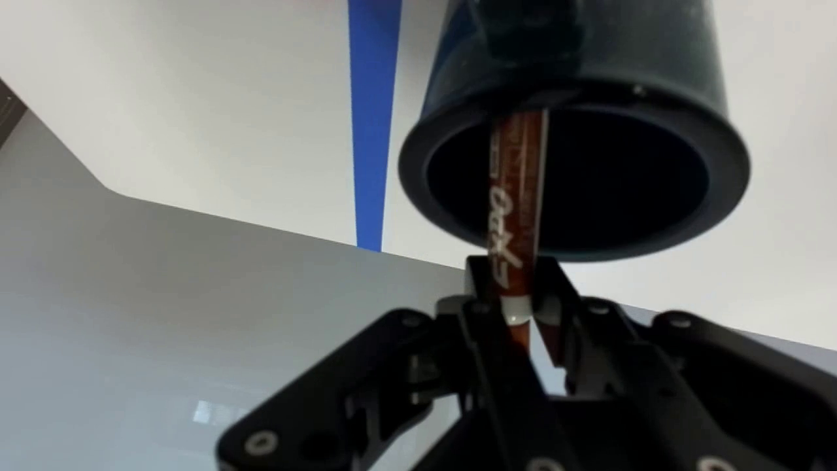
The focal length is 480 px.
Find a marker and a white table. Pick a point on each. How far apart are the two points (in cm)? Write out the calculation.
Marker: at (518, 203), depth ≈ 14.9 cm
White table: at (196, 131), depth ≈ 32.5 cm
Difference in the image plane ≈ 19.3 cm
Depth difference = 32.5 − 14.9 = 17.6 cm
Total distance = √(difference in the image plane² + depth difference²) = √(19.3² + 17.6²) = 26.1 cm
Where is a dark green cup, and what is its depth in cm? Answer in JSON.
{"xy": [654, 52], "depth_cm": 12.5}
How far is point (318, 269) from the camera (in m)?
1.052
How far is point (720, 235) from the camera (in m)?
0.320
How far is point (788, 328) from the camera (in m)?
0.429
